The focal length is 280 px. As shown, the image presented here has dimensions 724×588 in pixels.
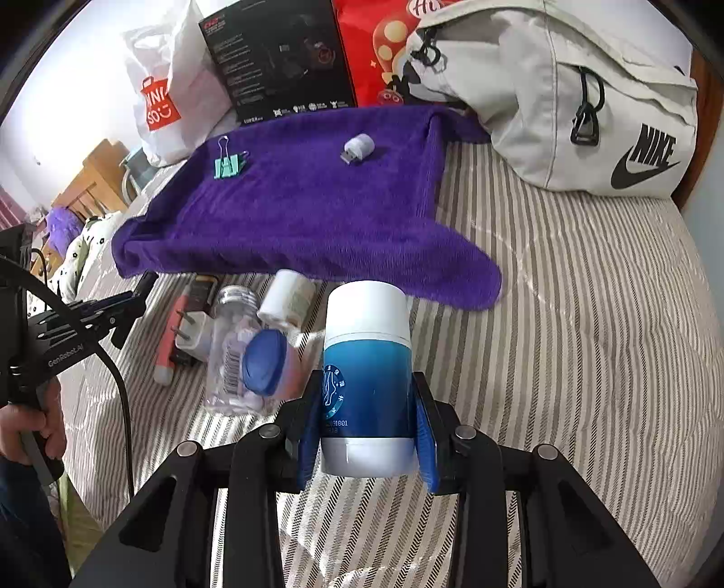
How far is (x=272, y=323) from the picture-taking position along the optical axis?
161 millimetres

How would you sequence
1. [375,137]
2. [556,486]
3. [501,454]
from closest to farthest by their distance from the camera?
1. [556,486]
2. [501,454]
3. [375,137]

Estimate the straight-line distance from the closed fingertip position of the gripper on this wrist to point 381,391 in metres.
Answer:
0.041

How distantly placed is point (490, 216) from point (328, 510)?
9.08 inches

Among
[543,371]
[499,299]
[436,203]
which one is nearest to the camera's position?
[543,371]

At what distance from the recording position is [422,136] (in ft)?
0.762

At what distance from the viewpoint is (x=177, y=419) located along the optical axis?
0.159m

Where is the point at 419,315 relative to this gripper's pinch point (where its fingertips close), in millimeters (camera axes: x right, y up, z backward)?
(30, 32, -39)

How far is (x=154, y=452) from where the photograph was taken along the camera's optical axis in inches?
5.82

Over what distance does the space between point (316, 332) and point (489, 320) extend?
4.28 inches

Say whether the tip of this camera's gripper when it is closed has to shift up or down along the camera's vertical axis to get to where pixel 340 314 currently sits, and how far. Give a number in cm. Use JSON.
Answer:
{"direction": "up", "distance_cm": 3.4}

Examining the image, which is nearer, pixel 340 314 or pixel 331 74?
pixel 340 314

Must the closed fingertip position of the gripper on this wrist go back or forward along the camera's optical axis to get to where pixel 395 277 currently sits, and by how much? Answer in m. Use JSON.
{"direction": "forward", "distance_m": 0.032}

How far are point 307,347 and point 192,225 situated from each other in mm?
213

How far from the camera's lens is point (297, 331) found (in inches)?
6.70

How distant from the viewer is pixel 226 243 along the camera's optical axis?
0.586ft

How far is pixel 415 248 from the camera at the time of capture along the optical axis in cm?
14.4

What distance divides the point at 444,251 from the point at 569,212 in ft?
0.499

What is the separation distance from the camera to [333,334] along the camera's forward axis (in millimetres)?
104

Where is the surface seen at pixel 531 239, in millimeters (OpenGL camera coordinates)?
(124, 52, -181)

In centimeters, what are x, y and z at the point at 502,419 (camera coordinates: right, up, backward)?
(7.4, -6.1, -13.0)

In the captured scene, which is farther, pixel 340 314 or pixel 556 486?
pixel 340 314

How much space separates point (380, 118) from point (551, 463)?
318mm

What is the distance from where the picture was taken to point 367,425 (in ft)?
0.275

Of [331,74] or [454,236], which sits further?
[331,74]

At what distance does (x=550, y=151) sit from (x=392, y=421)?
0.745ft

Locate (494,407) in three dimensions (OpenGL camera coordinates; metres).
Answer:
(0.069, -0.055, -0.134)
